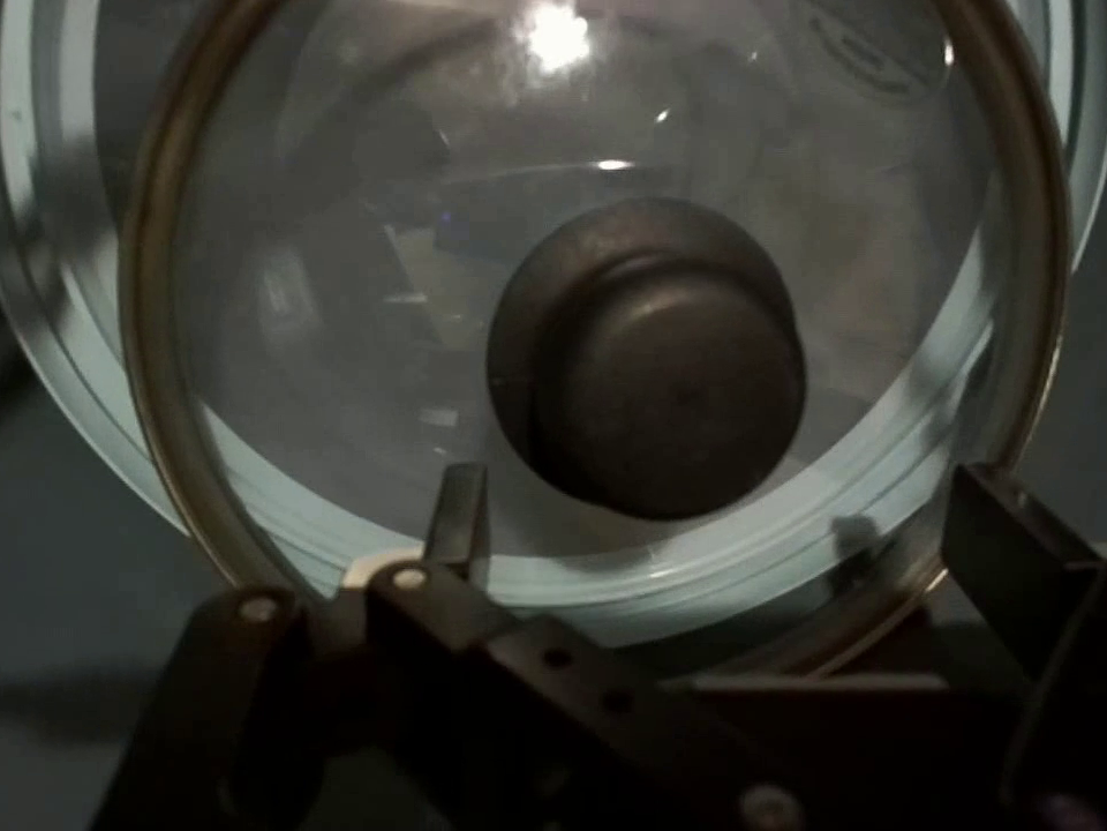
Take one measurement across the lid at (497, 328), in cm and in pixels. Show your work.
True span ≈ 18.9 cm
Endpoints: (123, 328), (1057, 328)
Span in pixels = 1057 − 123 = 934 px
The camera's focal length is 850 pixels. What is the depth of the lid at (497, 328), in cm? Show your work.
Distance = focal length × true span / span in pixels = 850 × 18.9 / 934 = 17.2 cm
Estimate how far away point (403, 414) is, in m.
0.177
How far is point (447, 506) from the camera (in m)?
0.139
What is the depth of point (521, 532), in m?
0.189
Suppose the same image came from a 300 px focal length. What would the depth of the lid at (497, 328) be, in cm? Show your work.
Distance = focal length × true span / span in pixels = 300 × 18.9 / 934 = 6.1 cm
